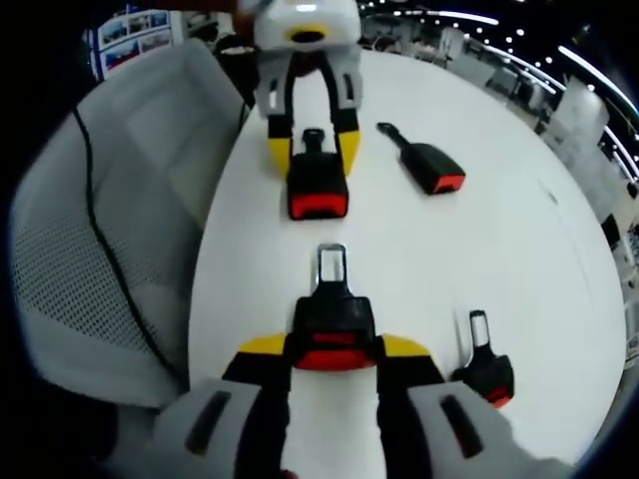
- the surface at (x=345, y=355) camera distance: 107 millimetres.
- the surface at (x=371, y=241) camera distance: 168 millimetres.
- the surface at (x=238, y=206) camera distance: 184 millimetres.
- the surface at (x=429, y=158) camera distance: 194 millimetres.
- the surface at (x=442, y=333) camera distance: 129 millimetres.
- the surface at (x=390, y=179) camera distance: 209 millimetres.
